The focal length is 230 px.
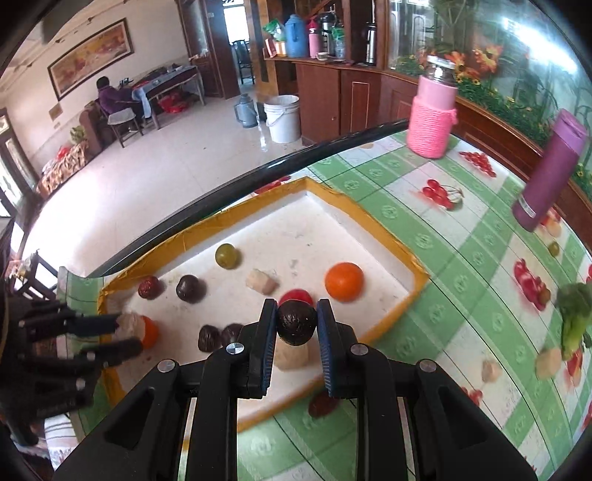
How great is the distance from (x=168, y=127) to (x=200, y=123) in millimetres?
628

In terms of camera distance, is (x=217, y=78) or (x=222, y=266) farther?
(x=217, y=78)

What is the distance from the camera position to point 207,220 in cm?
23.1

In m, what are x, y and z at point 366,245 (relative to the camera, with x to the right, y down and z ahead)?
(0.075, -0.002, 0.229)

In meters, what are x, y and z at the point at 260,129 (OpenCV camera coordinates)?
(-0.340, -1.182, 2.054)

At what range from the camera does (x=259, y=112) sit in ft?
6.850

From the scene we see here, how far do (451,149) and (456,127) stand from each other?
750 mm

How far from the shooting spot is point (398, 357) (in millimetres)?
168

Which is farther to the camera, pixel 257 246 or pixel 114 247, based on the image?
pixel 114 247

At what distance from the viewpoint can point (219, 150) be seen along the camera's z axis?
187.3 cm

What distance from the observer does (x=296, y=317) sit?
0.105m

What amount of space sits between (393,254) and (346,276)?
0.051 meters

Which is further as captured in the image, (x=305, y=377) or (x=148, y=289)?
(x=148, y=289)

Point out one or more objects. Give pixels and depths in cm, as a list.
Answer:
- pale chunk [291, 357]: 14.9 cm
- dark round fruit [297, 323]: 10.4 cm

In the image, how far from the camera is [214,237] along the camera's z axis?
250 mm

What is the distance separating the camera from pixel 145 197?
1603mm

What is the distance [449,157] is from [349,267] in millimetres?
349

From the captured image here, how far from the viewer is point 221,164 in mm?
1719
